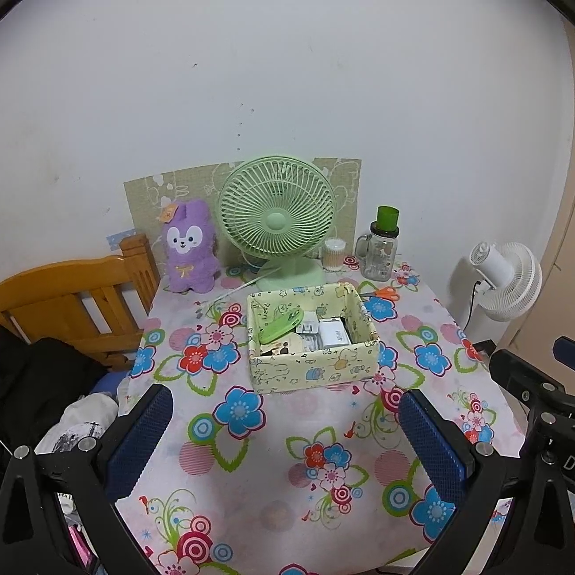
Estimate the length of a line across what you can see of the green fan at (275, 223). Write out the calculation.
Physical size ~ 21.4 cm
Edge pixels: (218, 223), (332, 223)
Size in the image = 332 - 218 = 114 px
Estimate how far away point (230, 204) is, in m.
0.440
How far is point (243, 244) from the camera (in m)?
0.515
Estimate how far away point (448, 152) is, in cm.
58.1
